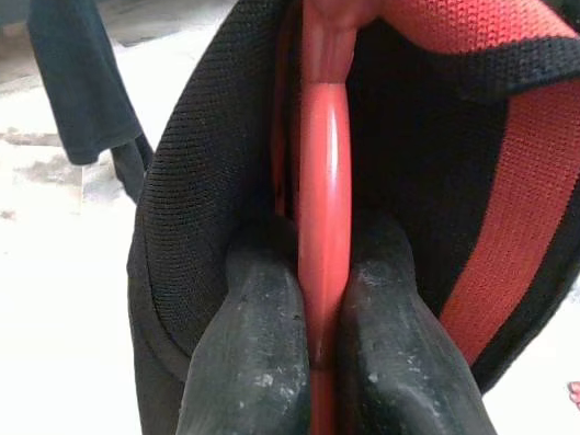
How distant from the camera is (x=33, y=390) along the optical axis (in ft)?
2.48

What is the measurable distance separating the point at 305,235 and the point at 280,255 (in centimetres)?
1.0

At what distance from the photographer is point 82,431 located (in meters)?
0.72

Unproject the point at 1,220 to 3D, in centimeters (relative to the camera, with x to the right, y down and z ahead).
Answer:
(-64.7, 0.8, 96.9)

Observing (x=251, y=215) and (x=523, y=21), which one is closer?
(x=523, y=21)

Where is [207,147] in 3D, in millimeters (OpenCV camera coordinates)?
(-15, -13, 81)

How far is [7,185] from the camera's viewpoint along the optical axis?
103.6 centimetres

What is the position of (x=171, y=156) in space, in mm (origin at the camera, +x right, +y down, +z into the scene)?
(-22, -11, 82)

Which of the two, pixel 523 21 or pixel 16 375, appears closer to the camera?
pixel 523 21

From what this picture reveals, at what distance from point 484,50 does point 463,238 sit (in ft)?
0.13

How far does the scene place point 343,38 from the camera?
6.6 cm

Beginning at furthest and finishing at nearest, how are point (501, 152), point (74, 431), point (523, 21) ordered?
point (74, 431)
point (501, 152)
point (523, 21)

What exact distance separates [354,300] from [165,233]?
0.04 metres

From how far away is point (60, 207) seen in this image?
1009 millimetres

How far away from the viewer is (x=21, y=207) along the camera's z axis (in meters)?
1.00

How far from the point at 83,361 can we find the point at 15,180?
0.52 metres

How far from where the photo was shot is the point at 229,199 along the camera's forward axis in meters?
0.09

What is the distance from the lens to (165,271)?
9.8 cm

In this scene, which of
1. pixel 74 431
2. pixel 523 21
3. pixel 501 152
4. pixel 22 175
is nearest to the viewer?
pixel 523 21

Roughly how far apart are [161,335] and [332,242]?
0.204ft

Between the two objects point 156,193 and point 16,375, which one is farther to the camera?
point 16,375

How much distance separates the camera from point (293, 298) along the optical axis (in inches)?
2.64

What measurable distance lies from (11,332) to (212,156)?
0.92 m
